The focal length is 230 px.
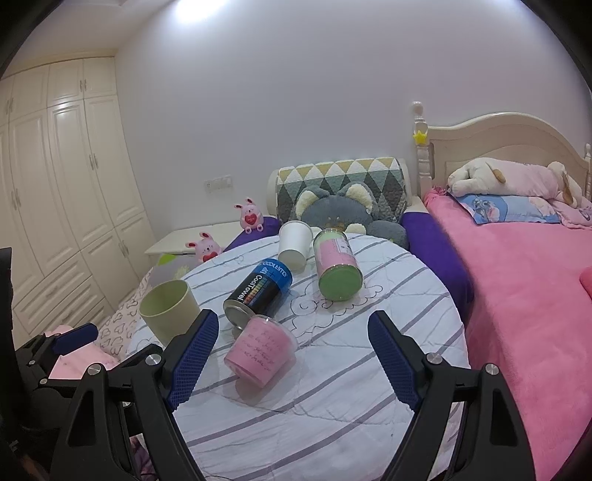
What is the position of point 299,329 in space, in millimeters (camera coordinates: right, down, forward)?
(10, 104, 304)

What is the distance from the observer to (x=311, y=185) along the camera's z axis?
44.00 inches

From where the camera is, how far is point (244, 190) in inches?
57.08

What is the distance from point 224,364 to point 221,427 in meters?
0.09

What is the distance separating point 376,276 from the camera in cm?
36.9

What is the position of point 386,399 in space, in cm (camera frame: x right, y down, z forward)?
(9.5, 14.7, 18.2)

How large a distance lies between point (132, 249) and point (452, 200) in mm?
2385

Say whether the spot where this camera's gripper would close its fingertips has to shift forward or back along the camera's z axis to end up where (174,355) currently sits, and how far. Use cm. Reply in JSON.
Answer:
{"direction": "back", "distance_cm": 5.6}

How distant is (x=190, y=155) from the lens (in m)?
1.41

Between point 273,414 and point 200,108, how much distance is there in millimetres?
1611

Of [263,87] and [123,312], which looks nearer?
[263,87]

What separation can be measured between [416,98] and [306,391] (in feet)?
4.29

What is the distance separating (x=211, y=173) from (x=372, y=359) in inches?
60.49

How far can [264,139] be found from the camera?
1227mm

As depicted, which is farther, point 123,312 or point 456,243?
point 123,312

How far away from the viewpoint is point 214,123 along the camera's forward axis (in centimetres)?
123.4

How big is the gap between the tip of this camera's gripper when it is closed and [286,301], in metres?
0.23

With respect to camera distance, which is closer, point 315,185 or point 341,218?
point 341,218

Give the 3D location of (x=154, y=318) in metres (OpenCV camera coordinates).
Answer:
(-0.160, 0.075, 0.222)

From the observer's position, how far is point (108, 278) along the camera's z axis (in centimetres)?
144.5

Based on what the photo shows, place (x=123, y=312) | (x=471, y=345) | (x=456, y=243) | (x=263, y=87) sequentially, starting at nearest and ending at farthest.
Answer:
(x=471, y=345), (x=456, y=243), (x=263, y=87), (x=123, y=312)

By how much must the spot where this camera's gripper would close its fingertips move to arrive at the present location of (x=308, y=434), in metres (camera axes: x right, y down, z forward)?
(0.014, 0.137, 0.038)

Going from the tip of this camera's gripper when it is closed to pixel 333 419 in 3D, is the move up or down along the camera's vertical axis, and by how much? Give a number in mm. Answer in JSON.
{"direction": "down", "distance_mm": 126}

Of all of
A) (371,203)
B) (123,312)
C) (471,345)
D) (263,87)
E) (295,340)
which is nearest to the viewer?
(295,340)

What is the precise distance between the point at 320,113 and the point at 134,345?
1260 millimetres

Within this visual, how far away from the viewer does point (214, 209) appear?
1.60m

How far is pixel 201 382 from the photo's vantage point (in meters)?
0.24
